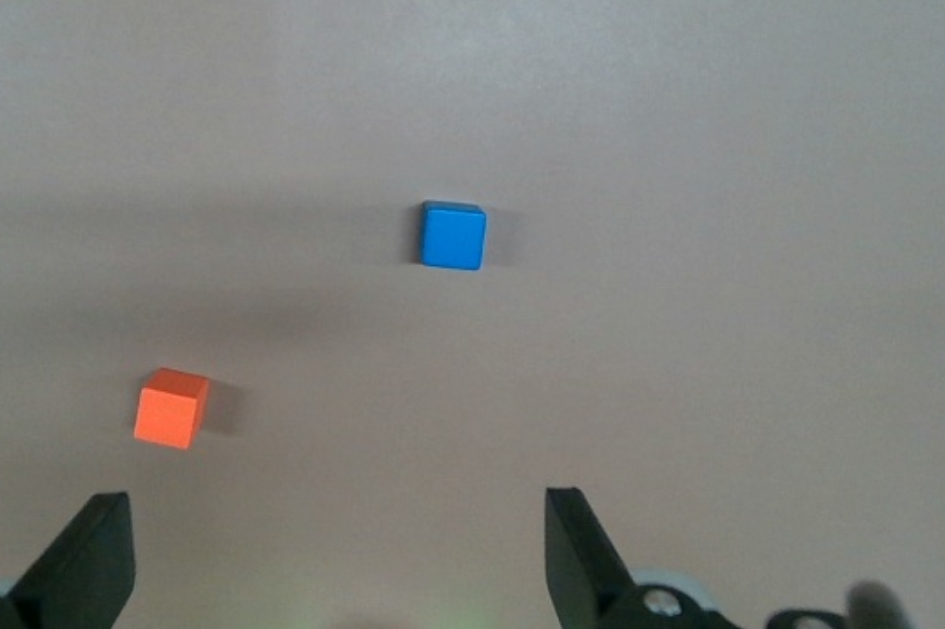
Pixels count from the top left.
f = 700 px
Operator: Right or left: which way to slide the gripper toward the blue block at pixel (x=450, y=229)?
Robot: right
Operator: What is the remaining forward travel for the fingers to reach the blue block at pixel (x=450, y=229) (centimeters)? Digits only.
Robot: 42.6
